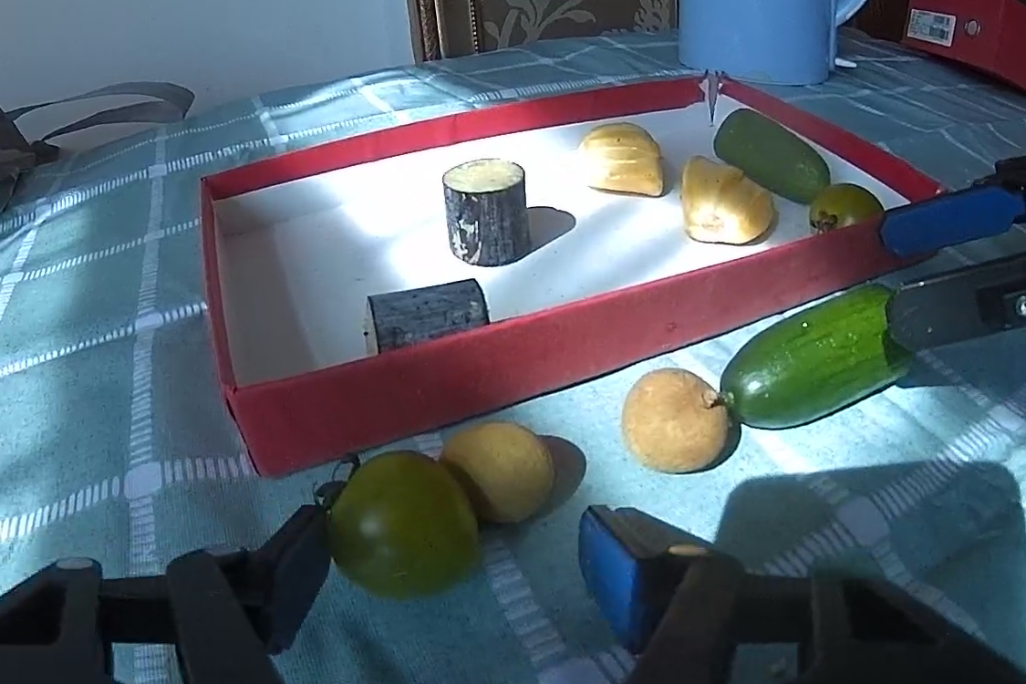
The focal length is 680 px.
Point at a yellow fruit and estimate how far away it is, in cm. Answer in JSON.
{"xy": [499, 461], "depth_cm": 16.4}
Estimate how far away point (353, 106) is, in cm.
51.3
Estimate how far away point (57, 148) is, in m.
0.522
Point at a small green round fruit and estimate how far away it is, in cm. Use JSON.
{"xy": [402, 523], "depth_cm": 13.6}
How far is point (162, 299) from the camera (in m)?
0.285
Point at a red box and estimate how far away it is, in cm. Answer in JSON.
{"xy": [979, 28], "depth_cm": 51.2}
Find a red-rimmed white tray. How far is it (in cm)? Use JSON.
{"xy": [316, 230], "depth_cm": 31.4}
